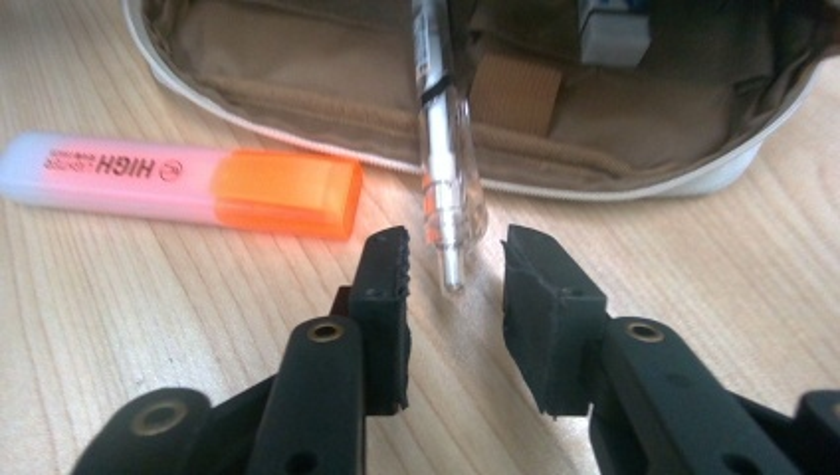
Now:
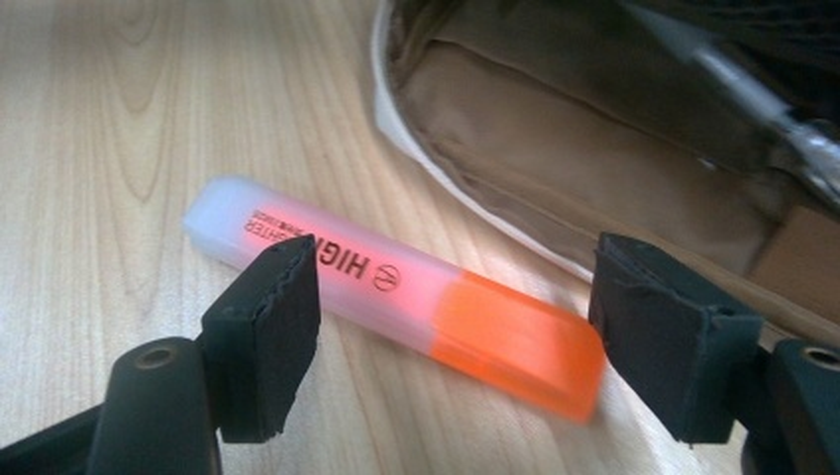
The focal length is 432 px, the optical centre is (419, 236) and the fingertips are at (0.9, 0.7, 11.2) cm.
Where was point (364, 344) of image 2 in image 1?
[175, 235]
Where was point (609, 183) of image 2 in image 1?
[350, 75]
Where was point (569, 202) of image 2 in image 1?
[319, 99]
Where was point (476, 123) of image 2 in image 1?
[237, 55]
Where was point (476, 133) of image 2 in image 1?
[239, 63]
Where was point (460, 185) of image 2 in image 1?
[225, 106]
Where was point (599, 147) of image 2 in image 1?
[339, 49]
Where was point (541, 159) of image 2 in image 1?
[296, 71]
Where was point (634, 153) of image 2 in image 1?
[366, 46]
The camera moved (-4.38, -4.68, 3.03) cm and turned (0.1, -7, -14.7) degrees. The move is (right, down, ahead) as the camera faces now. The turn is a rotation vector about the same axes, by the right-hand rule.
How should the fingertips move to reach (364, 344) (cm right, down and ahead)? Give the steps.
Same point in image 1: (175, 235)
Lens distortion: small
Corrected for the turn = (175, 235) rotated by (-0.1, 7, 14.7) degrees = (247, 184)
Parallax in y = 184 - 344 = -160 px
Pixels from centre = 184 - 236 = -52 px
Depth = (focal length * move down - pixels from centre * move ahead) / parallax = (432 * (-4.68) - (-52) * 3.03) / (-160) = (-2021.76 - (-157.56)) / (-160) = -1864.2 / (-160) = 11.7 cm
Right of the camera = (x - centre x) * depth / focal length = (364 - 419) * 11.7 / 432 = -1.5 cm
Down from the camera = (y - centre y) * depth / focal length = (344 - 236) * 11.7 / 432 = 2.9 cm
From the fingertips = (right, down, depth) - fingertips = (-1.5, 2.9, 11.7) - (0.9, 0.7, 11.2) = (-2.4, 2.2, 0.5) cm
Is that point where the fingertips would close? no
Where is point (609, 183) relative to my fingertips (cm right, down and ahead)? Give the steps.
Same point in image 1: (350, 75)
Lens distortion: small
Corrected for the turn = (350, 75) rotated by (-0.1, 7, 14.7) degrees = (445, 71)
Parallax in x = 445 - 609 = -164 px
Pixels from centre = 445 - 419 = 26 px
Depth = (focal length * move right - pixels from centre * move ahead) / parallax = (432 * (-4.38) - 26 * 3.03) / (-164) = (-1892.16 - 78.78) / (-164) = -1970.94 / (-164) = 12.0 cm
Right of the camera = (x - centre x) * depth / focal length = (609 - 419) * 12.0 / 432 = 5.3 cm
Down from the camera = (y - centre y) * depth / focal length = (183 - 236) * 12.0 / 432 = -1.5 cm
From the fingertips = (right, down, depth) - fingertips = (5.3, -1.5, 12.0) - (0.9, 0.7, 11.2) = (4.4, -2.2, 0.8) cm
Is that point where the fingertips would close? no
